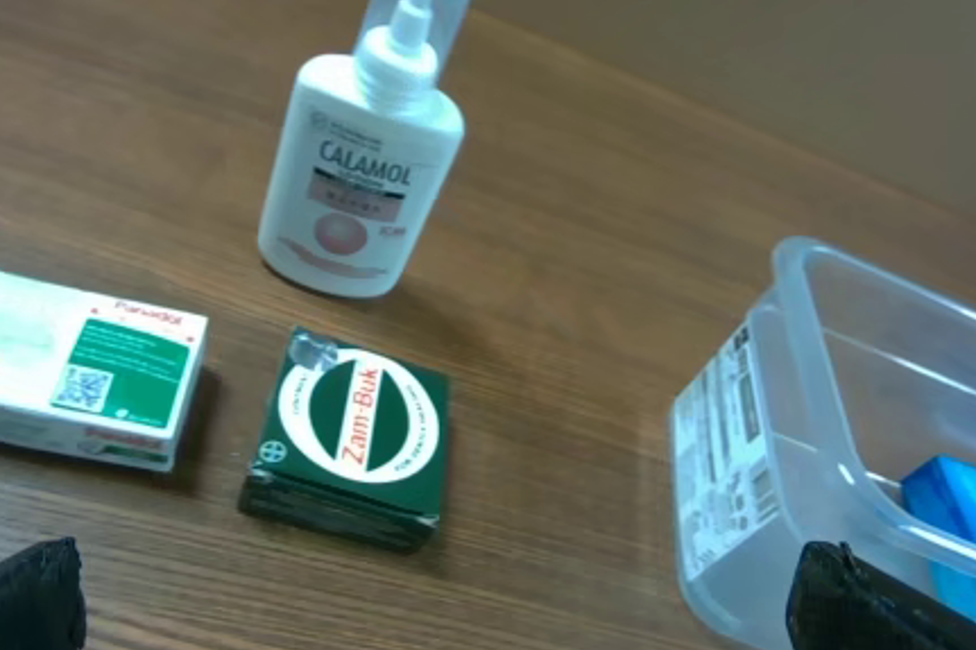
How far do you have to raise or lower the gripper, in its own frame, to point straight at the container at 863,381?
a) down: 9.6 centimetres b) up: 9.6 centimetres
a
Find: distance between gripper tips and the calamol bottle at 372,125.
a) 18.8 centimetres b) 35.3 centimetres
a
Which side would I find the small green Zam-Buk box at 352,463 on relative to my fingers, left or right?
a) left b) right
a
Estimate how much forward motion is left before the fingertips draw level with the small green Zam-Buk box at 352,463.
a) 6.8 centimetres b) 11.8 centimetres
b
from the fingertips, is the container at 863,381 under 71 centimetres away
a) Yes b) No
a
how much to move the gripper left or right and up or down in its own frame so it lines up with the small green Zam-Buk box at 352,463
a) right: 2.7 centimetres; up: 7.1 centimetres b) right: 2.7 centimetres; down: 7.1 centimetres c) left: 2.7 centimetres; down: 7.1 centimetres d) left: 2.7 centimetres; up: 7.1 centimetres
c
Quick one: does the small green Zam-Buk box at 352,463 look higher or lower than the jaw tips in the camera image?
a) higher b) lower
a
